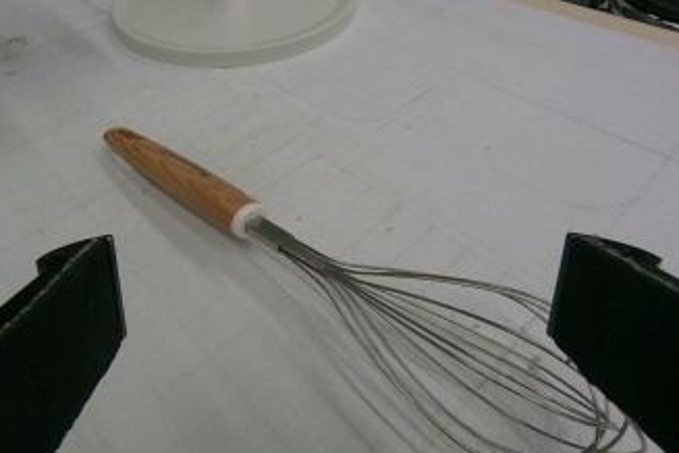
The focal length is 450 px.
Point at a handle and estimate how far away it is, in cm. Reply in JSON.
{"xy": [204, 194], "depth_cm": 20.7}
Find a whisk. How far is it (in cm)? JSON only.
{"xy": [493, 387], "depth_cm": 16.2}
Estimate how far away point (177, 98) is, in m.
0.30
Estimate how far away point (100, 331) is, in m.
0.08
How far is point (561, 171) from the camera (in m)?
0.24
